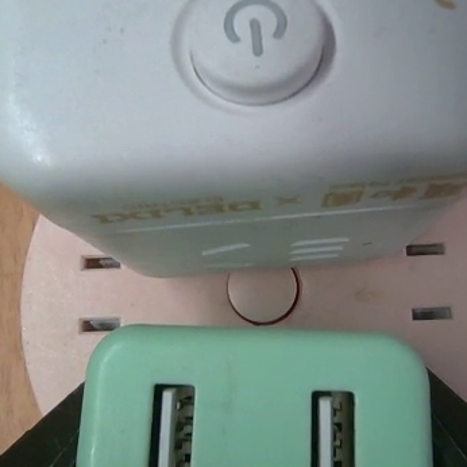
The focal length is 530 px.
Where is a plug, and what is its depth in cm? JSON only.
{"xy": [213, 425], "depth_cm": 5.9}
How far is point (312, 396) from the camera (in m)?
0.060
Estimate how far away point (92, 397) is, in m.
0.061
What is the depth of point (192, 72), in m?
0.049
